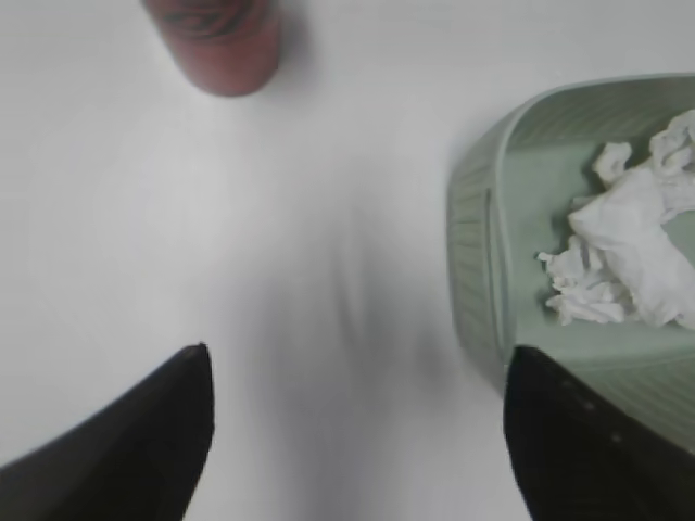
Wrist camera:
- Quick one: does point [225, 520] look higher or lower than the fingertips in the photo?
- lower
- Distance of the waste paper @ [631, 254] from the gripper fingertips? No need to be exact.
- 23 cm
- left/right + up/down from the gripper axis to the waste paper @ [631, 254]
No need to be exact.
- right by 15 cm, down by 3 cm
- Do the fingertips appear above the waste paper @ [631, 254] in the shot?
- no
